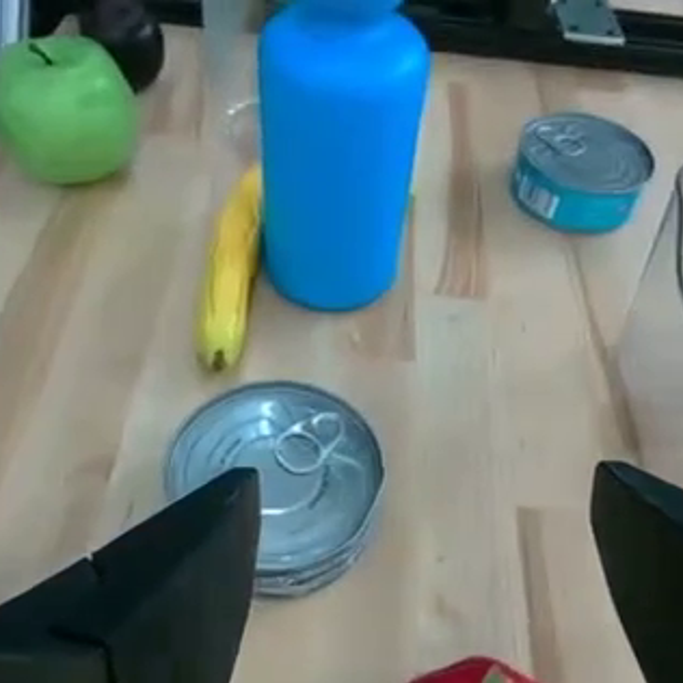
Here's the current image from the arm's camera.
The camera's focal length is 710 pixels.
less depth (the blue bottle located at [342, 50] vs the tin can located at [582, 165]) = blue bottle
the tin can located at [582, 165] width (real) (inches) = 3.0
